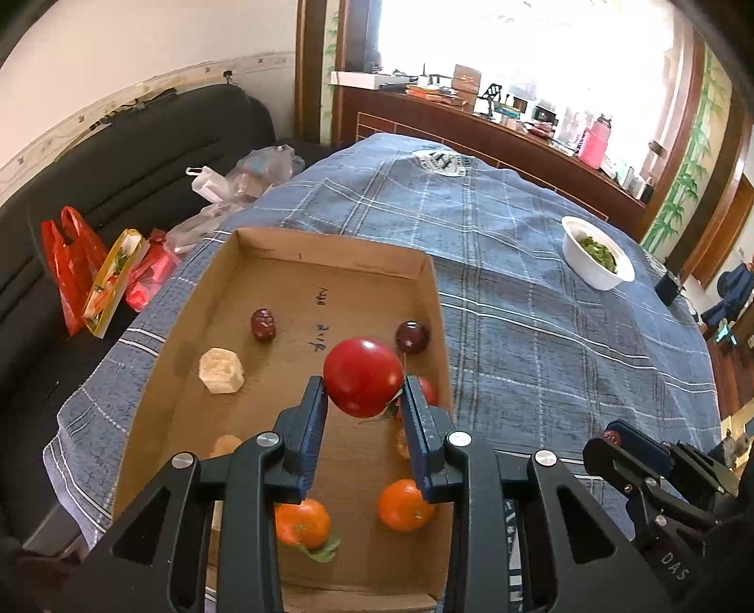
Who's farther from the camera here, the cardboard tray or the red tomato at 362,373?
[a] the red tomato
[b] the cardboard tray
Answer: b
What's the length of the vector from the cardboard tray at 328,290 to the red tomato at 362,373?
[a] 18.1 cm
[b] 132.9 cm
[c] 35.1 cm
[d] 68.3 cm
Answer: a
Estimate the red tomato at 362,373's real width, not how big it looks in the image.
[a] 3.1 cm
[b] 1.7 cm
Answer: a
